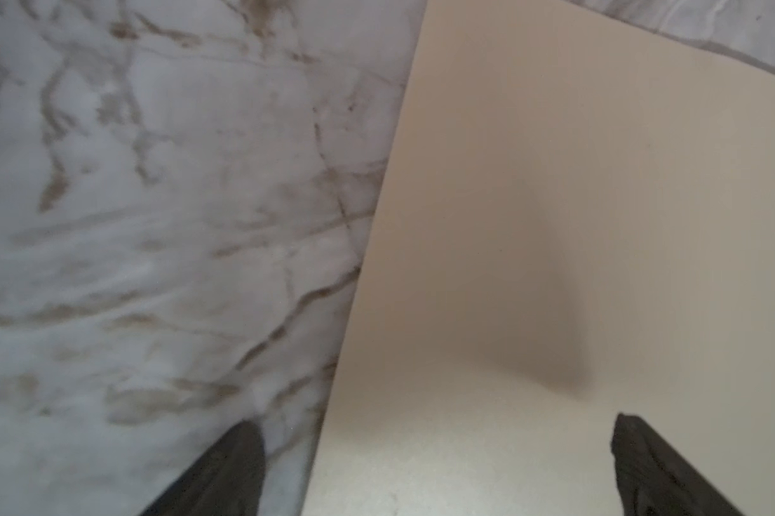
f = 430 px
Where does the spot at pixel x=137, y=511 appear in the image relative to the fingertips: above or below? Below
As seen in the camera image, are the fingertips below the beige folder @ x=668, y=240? Yes
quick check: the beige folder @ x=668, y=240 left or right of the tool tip Right
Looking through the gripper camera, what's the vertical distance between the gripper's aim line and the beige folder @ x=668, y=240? Up by 1.2 in
